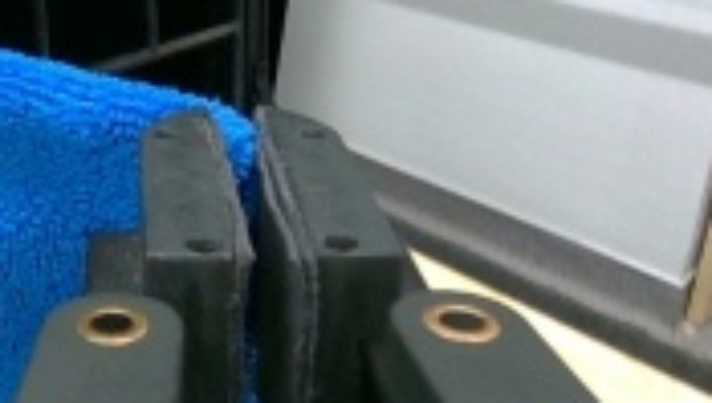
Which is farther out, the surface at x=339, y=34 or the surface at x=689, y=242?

the surface at x=339, y=34

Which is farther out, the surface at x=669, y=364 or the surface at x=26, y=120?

the surface at x=669, y=364

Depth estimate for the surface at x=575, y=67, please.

about 5.0 ft

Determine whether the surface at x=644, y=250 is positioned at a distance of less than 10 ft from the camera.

yes

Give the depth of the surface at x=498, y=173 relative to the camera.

about 5.6 ft

